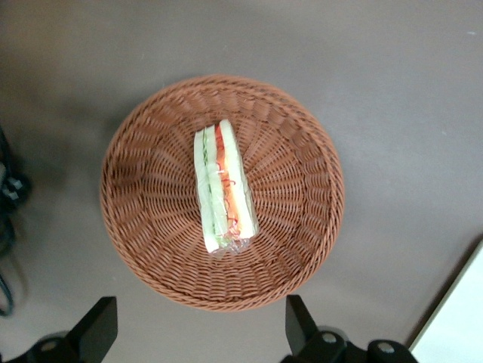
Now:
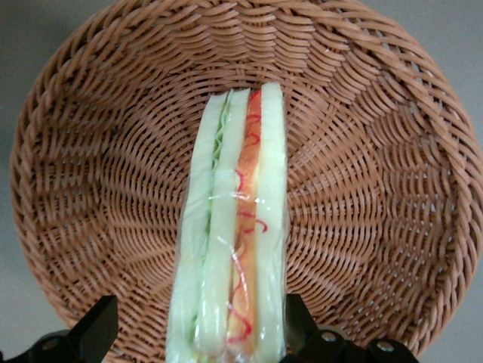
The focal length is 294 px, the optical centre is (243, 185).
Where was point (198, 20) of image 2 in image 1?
[183, 99]
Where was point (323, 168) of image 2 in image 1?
[263, 156]
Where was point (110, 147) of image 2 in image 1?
[145, 173]
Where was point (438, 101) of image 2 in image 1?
[299, 112]
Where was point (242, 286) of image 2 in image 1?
[230, 207]
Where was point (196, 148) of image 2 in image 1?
[195, 158]
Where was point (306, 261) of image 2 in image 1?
[269, 210]
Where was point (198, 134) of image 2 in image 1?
[194, 152]
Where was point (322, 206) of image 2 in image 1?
[268, 176]
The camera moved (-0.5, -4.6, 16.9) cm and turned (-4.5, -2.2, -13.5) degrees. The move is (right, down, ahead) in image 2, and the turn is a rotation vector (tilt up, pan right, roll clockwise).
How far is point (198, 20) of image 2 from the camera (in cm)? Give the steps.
Same point in image 1: (183, 99)
Lens distortion: small
Without the rotation = (183, 99) rotated by (4.5, 2.2, 13.5) degrees = (218, 63)
Shift in y = 63 - 20 = 43 px
Pixels from centre = 63 - 185 = -122 px
Depth = (focal length * move down - pixels from centre * move ahead) / shift = (294 * (-4.6) - (-122) * 16.9) / 43 = (-1352.4 - (-2061.8)) / 43 = 709.4 / 43 = 16.5 cm
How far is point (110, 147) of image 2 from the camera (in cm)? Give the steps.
Same point in image 1: (145, 173)
Lens distortion: small
Without the rotation = (145, 173) rotated by (4.5, 2.2, 13.5) degrees = (165, 129)
Shift in x = 165 - 110 = 55 px
Pixels from centre = 165 - 243 = -78 px
Depth = (focal length * move right - pixels from centre * move ahead) / shift = (294 * (-0.5) - (-78) * 16.9) / 55 = (-147 - (-1318.2)) / 55 = 1171.2 / 55 = 21.3 cm
